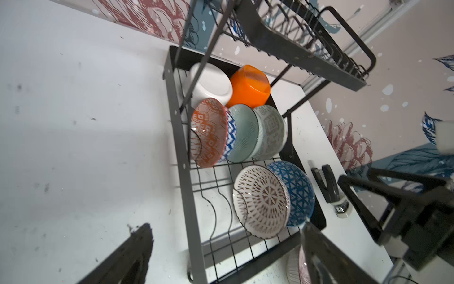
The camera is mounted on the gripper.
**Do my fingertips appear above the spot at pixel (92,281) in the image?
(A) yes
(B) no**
A

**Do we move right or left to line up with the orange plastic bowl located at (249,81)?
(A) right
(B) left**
A

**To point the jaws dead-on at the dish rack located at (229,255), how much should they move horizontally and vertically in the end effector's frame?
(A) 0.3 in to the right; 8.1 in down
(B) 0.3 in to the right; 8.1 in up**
A

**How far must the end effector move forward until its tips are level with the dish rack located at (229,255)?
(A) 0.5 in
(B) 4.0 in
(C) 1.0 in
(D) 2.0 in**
B

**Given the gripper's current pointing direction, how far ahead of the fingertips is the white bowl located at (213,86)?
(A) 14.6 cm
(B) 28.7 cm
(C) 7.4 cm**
B

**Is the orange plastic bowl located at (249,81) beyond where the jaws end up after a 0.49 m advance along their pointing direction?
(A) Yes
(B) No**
B

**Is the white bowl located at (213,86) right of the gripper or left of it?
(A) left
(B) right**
A

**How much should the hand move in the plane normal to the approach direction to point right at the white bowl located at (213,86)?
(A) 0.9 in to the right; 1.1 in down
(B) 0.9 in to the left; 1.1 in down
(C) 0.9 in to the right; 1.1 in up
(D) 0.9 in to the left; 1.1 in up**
D

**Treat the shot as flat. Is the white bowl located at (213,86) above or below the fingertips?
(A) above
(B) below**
A

